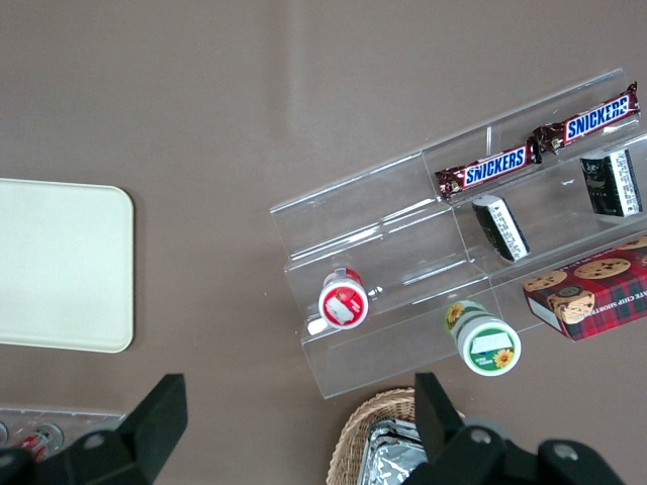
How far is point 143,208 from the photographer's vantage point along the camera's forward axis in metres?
0.59

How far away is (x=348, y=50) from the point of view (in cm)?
54.5

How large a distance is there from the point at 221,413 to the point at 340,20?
1.979 ft

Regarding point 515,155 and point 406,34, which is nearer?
point 515,155

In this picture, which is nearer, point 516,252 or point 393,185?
point 516,252

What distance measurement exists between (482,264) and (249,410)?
0.42m

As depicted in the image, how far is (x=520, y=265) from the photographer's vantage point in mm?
485

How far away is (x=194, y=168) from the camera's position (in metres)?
0.58

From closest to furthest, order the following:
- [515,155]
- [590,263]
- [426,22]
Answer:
[590,263] → [515,155] → [426,22]

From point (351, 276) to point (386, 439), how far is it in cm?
26.0

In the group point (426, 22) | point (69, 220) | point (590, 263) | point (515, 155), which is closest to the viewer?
point (590, 263)

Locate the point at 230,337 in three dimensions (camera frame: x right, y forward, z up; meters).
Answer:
(-0.151, 0.612, -0.151)

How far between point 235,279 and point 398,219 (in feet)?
0.84

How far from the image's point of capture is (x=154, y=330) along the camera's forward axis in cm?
61.6

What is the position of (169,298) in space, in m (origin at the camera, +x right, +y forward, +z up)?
(-0.242, 0.608, -0.089)

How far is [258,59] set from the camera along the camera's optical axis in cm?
55.3

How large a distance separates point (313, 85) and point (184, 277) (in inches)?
13.26

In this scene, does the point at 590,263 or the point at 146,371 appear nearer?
the point at 590,263

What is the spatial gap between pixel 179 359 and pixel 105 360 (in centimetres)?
11.8

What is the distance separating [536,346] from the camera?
1.927ft

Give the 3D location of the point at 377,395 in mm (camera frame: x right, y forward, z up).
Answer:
(72, 601, -234)

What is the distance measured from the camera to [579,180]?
555 mm

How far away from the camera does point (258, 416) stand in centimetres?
62.9
